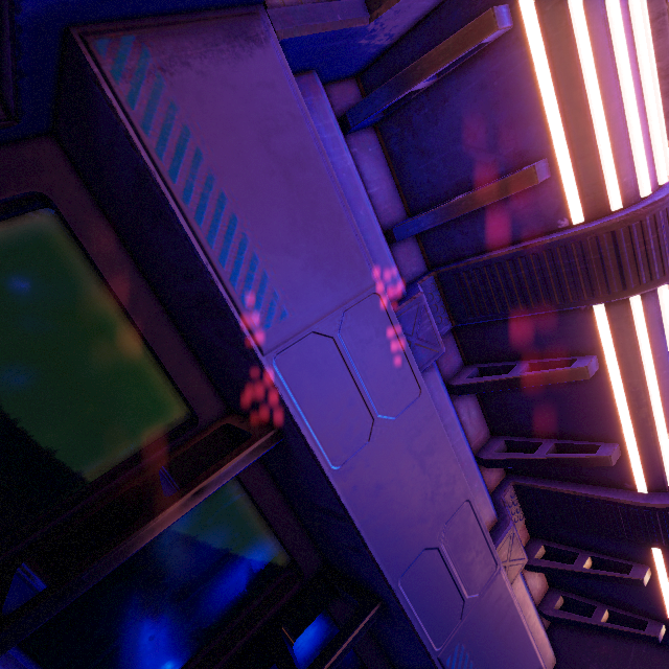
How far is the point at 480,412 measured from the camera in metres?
2.58

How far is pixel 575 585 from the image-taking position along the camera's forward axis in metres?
2.98

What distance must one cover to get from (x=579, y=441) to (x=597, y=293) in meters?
1.13

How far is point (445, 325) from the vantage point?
88.4 inches

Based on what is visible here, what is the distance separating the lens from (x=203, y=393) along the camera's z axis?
166cm

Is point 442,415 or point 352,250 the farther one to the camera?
point 442,415

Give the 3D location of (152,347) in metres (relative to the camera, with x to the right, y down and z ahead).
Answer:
(-0.88, 0.06, 1.62)

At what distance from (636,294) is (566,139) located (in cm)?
83

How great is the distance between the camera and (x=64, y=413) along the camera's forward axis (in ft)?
5.04

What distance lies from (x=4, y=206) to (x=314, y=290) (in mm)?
1285

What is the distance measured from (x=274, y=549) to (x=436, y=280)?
77.8 inches

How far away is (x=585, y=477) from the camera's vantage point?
239 cm

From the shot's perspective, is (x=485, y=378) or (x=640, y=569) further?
(x=640, y=569)

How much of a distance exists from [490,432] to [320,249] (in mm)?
2145

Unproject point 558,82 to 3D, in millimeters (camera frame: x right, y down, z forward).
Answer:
(1005, -1131, 1499)

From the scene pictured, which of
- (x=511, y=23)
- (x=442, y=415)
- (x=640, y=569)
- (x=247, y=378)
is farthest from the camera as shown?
(x=640, y=569)

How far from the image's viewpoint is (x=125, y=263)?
4.87ft

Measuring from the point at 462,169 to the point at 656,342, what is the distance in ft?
4.68

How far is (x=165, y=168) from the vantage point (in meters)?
1.08

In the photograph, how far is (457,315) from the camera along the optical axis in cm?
223

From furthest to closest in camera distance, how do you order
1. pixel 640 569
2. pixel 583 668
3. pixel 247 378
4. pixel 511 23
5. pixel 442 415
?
pixel 583 668 > pixel 640 569 > pixel 442 415 > pixel 511 23 > pixel 247 378

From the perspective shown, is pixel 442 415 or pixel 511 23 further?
pixel 442 415

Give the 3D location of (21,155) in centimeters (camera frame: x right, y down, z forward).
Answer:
(-122, -70, 130)
